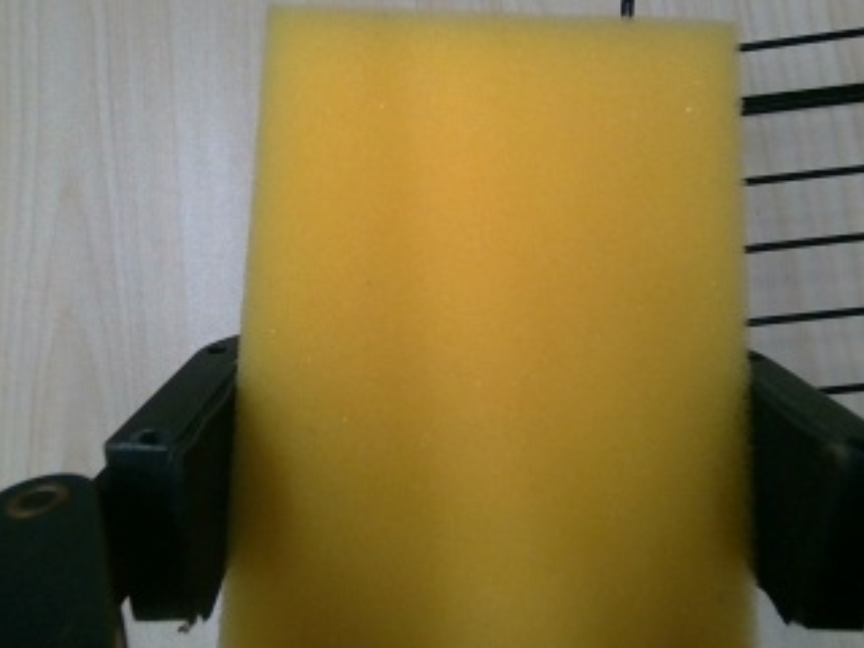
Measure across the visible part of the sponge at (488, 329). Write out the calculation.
Real size ≈ 6.4 cm
Edge pixels: (244, 329), (743, 329)
Apparent size = 743 − 244 = 499 px
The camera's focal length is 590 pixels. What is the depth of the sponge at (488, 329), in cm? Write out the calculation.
Depth = focal length × real size ÷ apparent size = 590 × 6.4 ÷ 499 = 7.6 cm
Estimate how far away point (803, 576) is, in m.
0.07
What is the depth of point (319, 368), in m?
0.07
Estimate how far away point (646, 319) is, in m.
0.07
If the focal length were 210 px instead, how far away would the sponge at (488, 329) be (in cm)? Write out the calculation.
Depth = focal length × real size ÷ apparent size = 210 × 6.4 ÷ 499 = 2.7 cm
